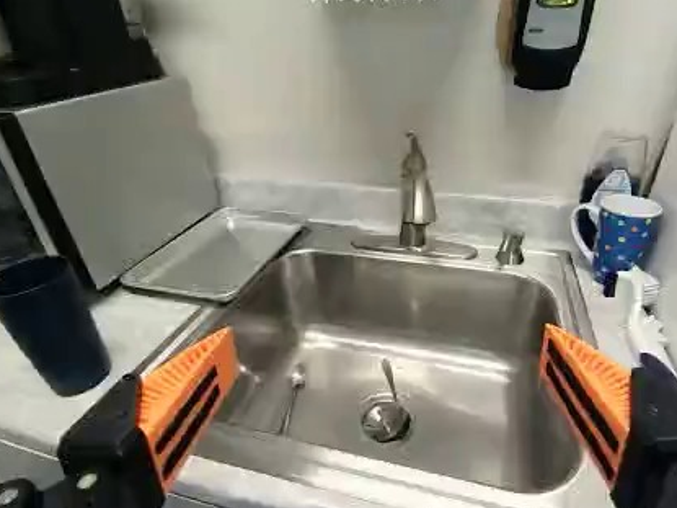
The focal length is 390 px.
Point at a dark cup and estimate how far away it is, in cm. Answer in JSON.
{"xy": [48, 325], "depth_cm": 44.7}
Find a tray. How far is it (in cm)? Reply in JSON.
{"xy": [216, 252], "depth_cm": 81.3}
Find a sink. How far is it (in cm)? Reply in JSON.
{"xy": [508, 402], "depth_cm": 71.3}
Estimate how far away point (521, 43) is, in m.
0.595
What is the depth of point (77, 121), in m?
0.578
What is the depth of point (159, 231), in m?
0.762
